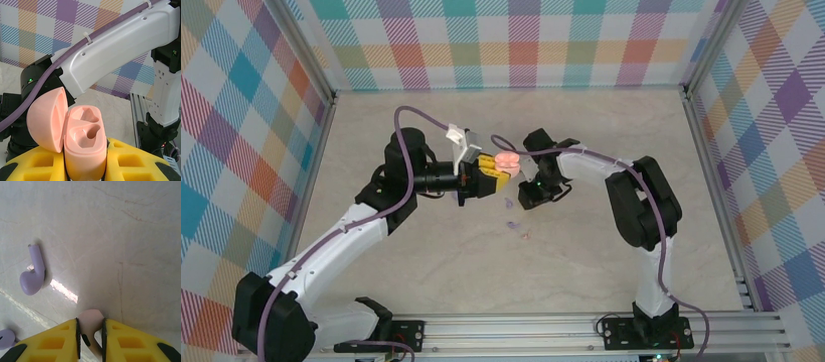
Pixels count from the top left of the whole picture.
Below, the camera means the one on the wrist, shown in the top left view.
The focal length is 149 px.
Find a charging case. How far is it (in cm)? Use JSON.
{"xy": [85, 151], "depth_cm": 6.1}
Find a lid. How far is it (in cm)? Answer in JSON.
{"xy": [47, 118], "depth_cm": 6.2}
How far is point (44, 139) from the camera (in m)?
0.062
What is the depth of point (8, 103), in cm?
21.4
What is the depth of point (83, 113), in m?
0.096
